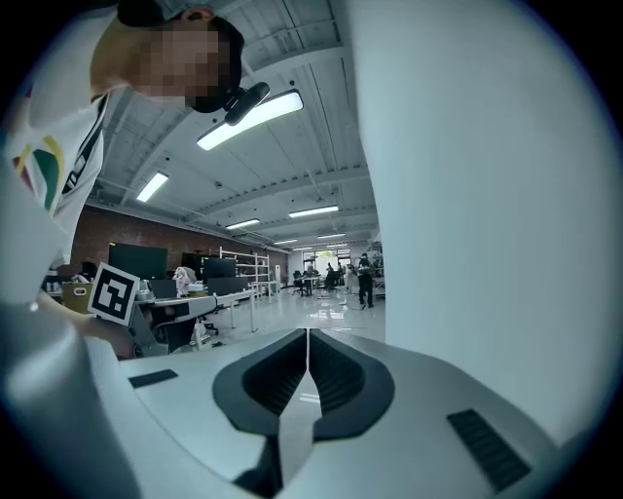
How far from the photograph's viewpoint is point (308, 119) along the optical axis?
1608mm

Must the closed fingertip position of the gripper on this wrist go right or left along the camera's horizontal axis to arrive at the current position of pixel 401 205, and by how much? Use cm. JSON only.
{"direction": "right", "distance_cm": 40.2}

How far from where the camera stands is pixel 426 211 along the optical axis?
355 millimetres

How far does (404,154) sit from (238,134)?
2.392 metres

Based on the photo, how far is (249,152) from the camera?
6.990 ft

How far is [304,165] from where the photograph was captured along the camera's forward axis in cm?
261.7

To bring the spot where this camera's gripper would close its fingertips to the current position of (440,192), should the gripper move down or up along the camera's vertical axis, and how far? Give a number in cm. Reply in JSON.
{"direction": "up", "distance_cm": 20.2}

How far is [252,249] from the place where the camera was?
214.09 inches

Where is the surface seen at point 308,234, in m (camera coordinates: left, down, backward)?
(0.044, -0.717, -5.281)

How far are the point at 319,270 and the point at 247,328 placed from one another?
3235 millimetres

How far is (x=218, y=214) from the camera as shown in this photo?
4.452 meters

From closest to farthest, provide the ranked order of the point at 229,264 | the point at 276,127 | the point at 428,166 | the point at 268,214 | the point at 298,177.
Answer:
1. the point at 428,166
2. the point at 276,127
3. the point at 229,264
4. the point at 298,177
5. the point at 268,214

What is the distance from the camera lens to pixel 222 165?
230.6 centimetres

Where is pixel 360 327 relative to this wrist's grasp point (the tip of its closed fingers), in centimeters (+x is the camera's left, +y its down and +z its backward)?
(-99.4, 136.3, -246.8)

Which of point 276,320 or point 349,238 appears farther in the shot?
point 349,238

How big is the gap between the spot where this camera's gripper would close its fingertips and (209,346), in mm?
2408

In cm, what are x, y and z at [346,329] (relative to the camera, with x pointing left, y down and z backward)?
(-69.5, 142.9, -256.1)

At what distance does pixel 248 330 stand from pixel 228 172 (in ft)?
10.682

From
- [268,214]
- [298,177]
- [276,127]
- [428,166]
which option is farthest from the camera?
[268,214]

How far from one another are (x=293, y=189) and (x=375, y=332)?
130.74 inches

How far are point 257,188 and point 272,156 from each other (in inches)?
47.00

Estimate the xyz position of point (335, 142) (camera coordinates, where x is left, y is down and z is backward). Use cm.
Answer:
(-42.9, -183.6, -206.7)

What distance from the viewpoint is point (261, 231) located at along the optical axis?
5342 millimetres

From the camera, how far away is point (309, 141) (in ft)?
6.672

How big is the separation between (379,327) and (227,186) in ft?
14.654

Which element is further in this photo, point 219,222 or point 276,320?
point 219,222

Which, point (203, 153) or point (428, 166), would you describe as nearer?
point (428, 166)
